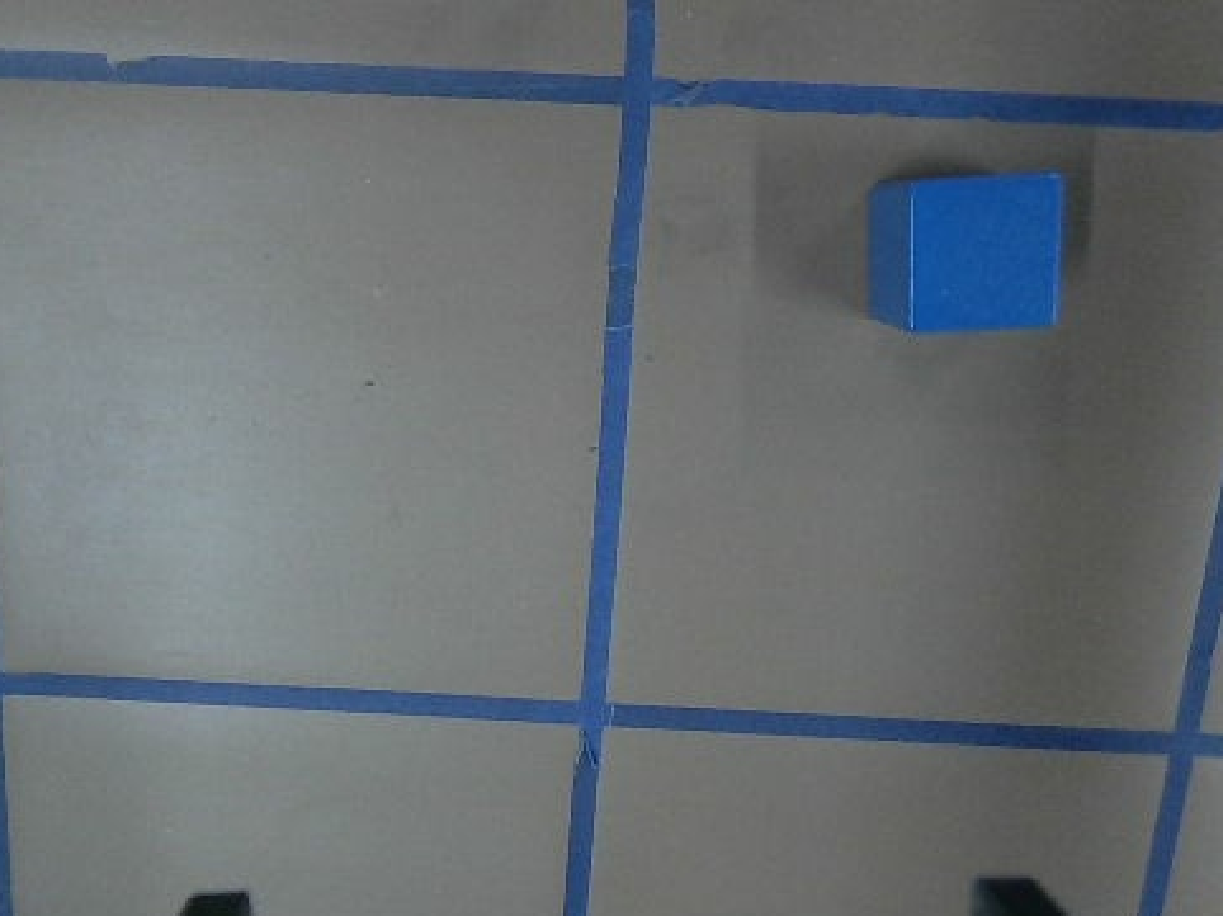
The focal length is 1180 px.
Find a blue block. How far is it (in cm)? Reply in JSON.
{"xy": [960, 247], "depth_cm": 37.8}
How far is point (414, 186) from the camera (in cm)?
42.6
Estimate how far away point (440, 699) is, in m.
0.474
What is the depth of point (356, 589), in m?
0.463
